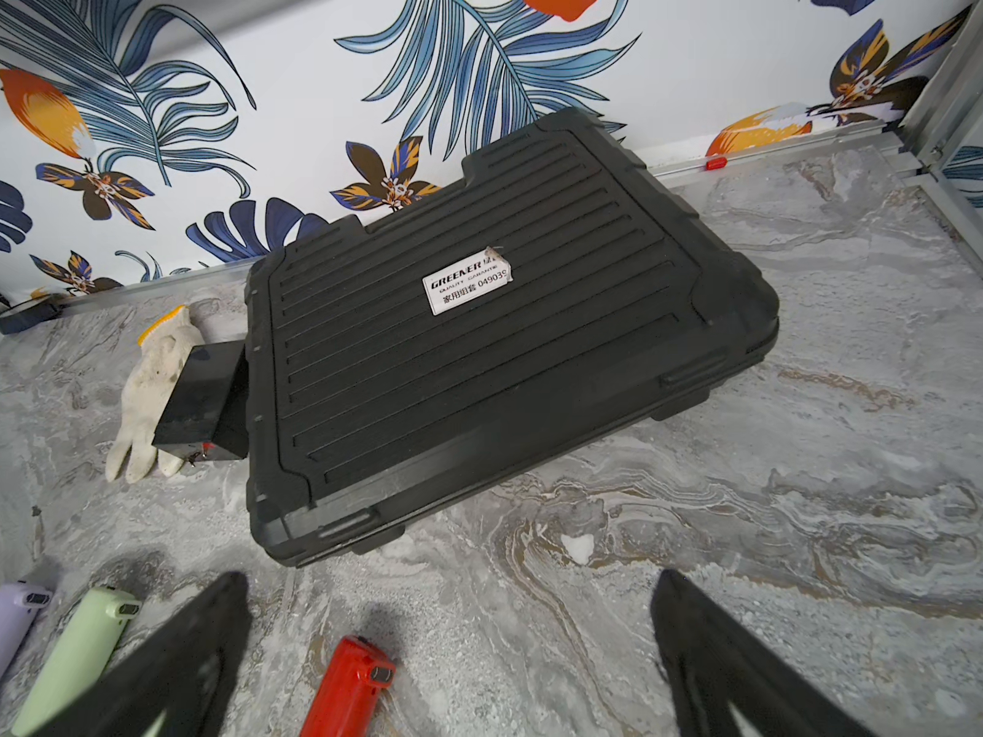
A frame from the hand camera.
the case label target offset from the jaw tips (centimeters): right: 1.6; up: 0.2; forward: 24.8
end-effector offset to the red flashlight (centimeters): left: 5.5; down: 17.8; forward: 8.0
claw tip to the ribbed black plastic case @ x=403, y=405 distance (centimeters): 18.7
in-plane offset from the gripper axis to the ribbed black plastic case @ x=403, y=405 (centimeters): left: 3.5; down: 6.1
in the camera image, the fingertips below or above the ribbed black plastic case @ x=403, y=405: below
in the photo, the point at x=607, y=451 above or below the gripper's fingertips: above
